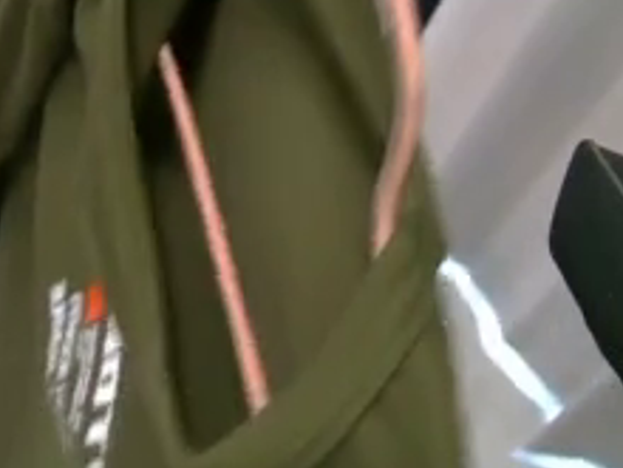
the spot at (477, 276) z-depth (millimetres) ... 1672
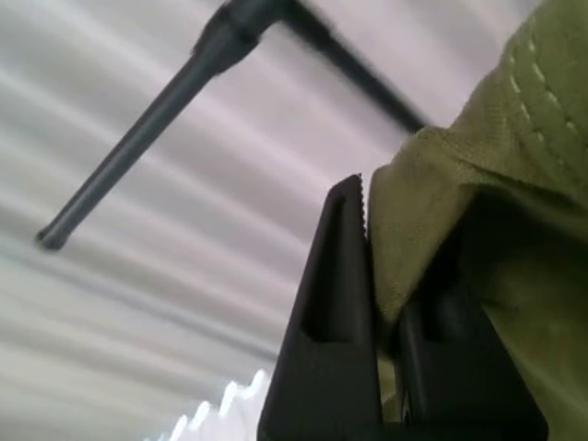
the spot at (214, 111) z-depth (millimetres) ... 1139
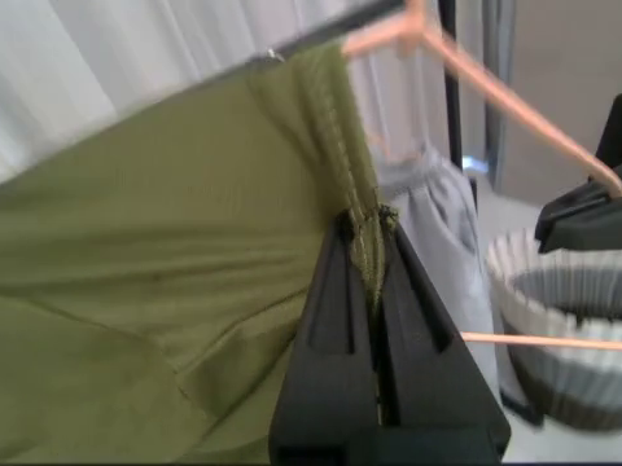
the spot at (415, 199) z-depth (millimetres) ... 505
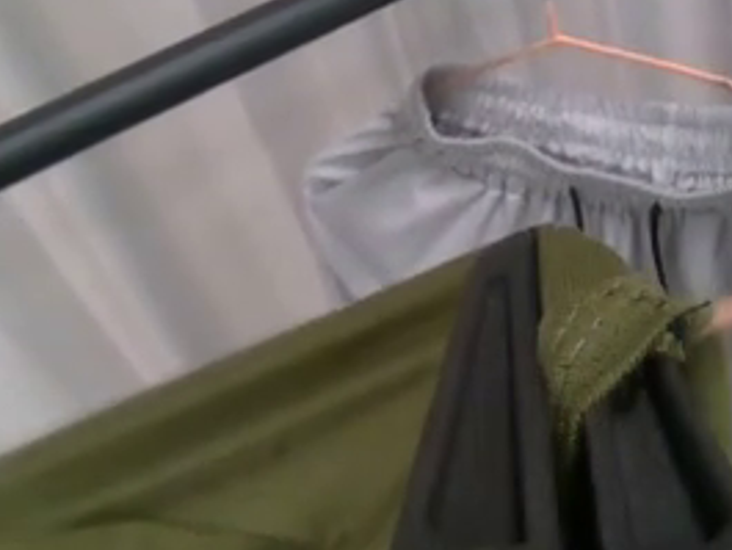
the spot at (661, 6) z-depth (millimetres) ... 1315
